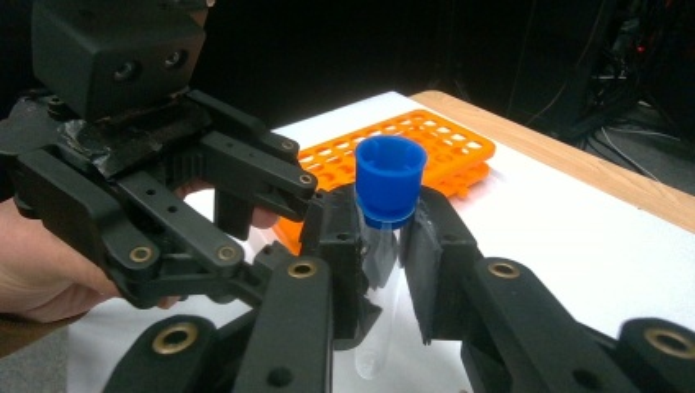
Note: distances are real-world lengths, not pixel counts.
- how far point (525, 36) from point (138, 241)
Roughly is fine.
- 155 cm.
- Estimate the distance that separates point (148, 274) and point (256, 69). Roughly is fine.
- 104 cm.
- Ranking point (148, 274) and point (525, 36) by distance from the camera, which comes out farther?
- Point (525, 36).
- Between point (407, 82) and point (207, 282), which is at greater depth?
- Point (407, 82).
